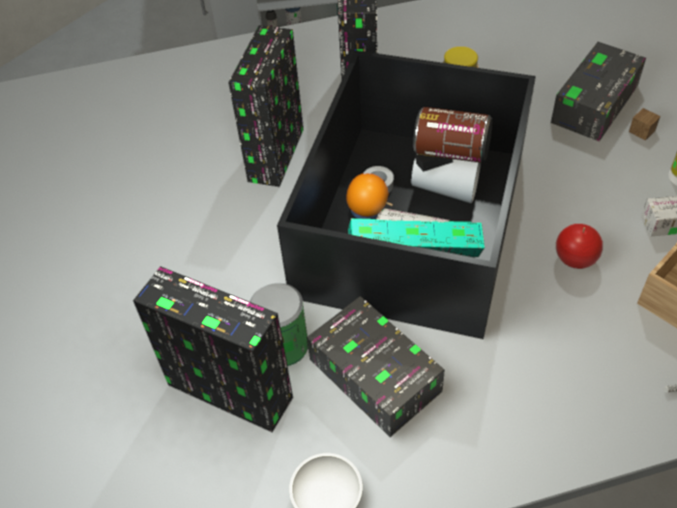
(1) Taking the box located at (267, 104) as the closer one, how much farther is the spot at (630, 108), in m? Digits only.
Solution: 0.23
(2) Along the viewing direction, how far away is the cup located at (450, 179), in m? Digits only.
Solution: 1.28
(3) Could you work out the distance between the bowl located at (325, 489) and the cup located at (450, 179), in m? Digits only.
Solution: 0.53
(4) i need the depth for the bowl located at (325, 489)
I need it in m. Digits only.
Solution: 1.03
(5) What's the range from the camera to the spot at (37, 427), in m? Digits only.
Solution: 1.11
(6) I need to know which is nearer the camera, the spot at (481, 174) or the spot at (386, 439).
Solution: spot at (386, 439)
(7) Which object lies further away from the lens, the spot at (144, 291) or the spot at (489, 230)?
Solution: spot at (489, 230)
